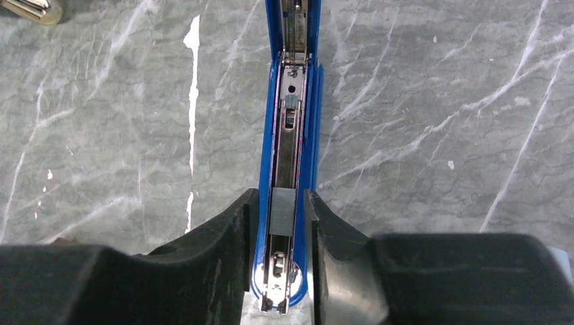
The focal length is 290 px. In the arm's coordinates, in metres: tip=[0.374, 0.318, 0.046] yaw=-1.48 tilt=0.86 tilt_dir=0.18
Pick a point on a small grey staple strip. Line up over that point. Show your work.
Small grey staple strip: pixel (281, 219)
Going straight down, the gripper lands at: (283, 195)
Error right in the picture ≈ 0.000 m
Error up in the picture ≈ -0.013 m
Picture right, in the arm's axes = (cos(yaw), sin(yaw)) = (cos(-1.48), sin(-1.48)) = (0.091, -0.996)
Picture up, in the arm's axes = (-sin(yaw), cos(yaw)) = (0.996, 0.091)
Move = error right × picture right + error up × picture up = 0.000 × (0.091, -0.996) + (-0.013) × (0.996, 0.091) = (-0.013, -0.001) m
Target = tip + move = (0.374, 0.318) + (-0.013, -0.001) = (0.361, 0.317) m
Distance to move = √((-0.013)² + (-0.001)²) = 0.013 m
Lined up to begin with (within 0.02 m)? 0.013 < 0.02, so yes
